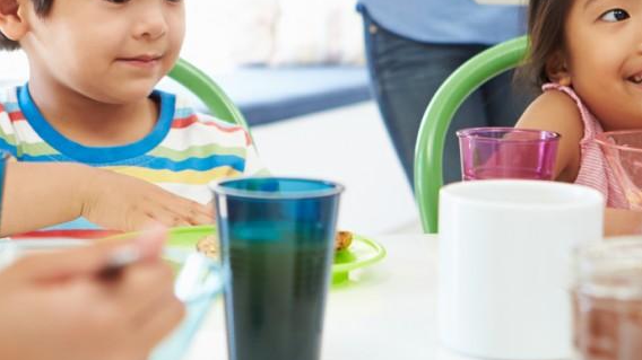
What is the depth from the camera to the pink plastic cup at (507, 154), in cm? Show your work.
Edge pixels: (459, 152), (557, 153)
Real span across the line of sight: about 7.1 cm
Span in pixels = sqrt((557 - 459)^2 + (153 - 152)^2) = 98 px
Focal length: about 1420 px
Depth = focal length * real span / span in pixels = 1420 * 7.1 / 98 = 102.9 cm
